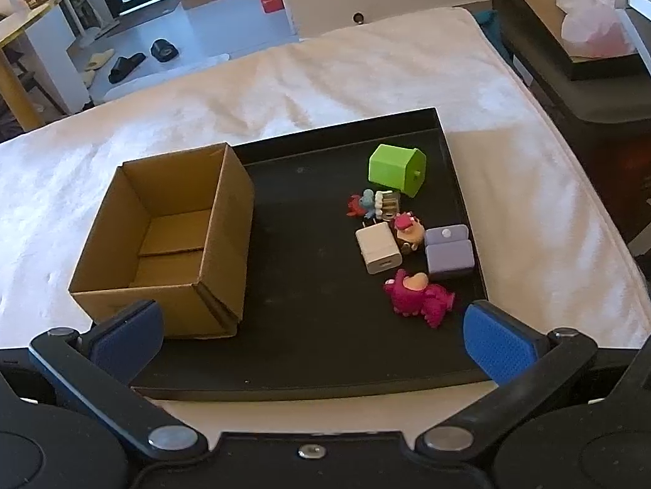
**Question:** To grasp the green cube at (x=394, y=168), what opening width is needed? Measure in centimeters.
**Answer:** about 6.5 centimeters

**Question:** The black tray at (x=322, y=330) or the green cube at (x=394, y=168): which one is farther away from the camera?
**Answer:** the green cube

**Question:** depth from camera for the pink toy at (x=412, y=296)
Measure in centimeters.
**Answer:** about 41.3 centimeters

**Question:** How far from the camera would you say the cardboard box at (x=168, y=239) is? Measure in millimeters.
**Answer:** about 567 millimeters

